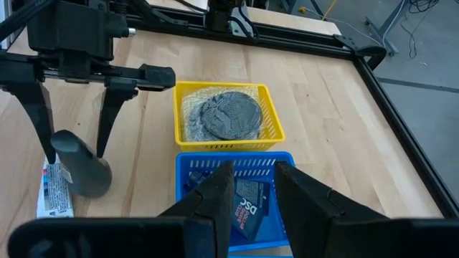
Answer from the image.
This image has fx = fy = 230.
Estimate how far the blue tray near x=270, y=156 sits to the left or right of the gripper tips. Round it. 4 centimetres right.
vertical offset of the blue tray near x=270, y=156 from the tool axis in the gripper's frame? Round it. 8 centimetres down.
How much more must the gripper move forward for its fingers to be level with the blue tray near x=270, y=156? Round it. 18 centimetres.
